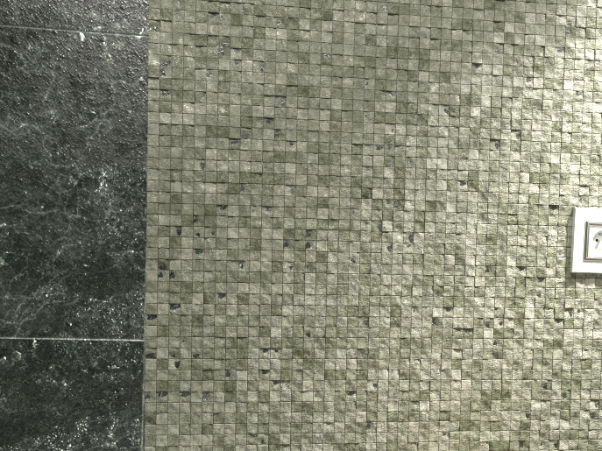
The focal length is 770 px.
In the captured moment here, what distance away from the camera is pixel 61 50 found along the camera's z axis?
1.45 metres

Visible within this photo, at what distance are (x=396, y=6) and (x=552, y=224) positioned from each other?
51 cm

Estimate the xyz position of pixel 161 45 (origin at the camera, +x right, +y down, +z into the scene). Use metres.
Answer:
(-0.24, -0.32, 1.45)

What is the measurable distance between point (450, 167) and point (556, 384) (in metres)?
0.48

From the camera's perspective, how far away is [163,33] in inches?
57.1

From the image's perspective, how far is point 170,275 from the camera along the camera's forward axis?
4.79 feet

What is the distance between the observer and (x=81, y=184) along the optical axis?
146cm

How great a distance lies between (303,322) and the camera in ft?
4.79

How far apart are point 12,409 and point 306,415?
522 millimetres

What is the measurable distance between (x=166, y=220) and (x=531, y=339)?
731mm

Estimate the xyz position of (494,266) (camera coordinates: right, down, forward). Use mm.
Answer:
(375, 79, 1451)

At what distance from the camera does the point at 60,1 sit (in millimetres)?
1452

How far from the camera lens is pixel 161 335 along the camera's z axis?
1.46m

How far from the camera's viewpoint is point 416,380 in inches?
57.4

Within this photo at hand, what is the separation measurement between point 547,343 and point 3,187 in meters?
1.04

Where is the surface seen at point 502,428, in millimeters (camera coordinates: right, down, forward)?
(395, 402, 1458)

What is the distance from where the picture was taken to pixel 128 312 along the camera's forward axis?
4.79ft

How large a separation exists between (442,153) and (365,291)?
0.30 metres
